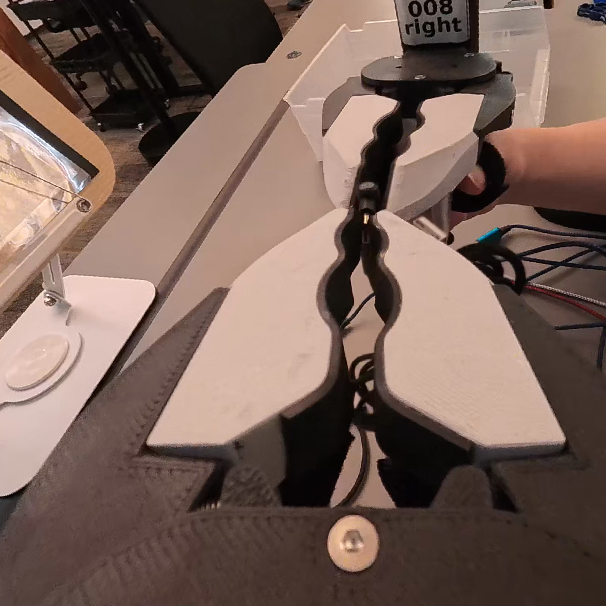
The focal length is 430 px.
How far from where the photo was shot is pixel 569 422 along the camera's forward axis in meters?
0.064

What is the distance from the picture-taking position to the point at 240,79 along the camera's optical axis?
2.680ft

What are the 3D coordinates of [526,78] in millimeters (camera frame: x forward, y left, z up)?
(519, -312, 313)

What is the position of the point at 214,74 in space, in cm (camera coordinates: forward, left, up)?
(95.2, 19.3, 52.5)

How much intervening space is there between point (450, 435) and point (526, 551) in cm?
1.8

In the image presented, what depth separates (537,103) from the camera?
0.426 metres

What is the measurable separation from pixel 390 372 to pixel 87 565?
1.86 inches

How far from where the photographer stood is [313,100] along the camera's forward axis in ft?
1.578

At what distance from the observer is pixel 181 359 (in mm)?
85

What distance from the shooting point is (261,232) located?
52.7 centimetres

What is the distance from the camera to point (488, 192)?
190 mm

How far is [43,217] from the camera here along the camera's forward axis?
395 mm

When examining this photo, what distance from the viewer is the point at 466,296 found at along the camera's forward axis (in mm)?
88

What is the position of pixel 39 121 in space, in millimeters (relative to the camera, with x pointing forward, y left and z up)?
(403, 228, 166)
